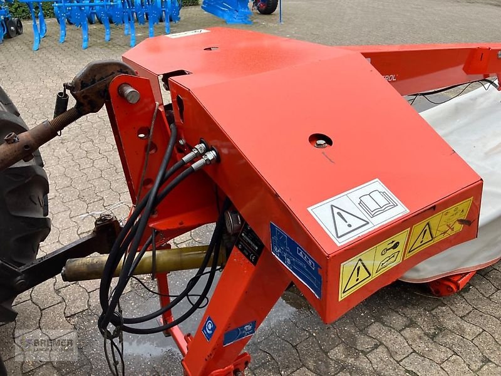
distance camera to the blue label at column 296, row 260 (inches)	50.2
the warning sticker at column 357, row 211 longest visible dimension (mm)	158
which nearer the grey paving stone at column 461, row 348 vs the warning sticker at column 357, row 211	warning sticker
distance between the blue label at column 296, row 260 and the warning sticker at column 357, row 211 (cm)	15.0
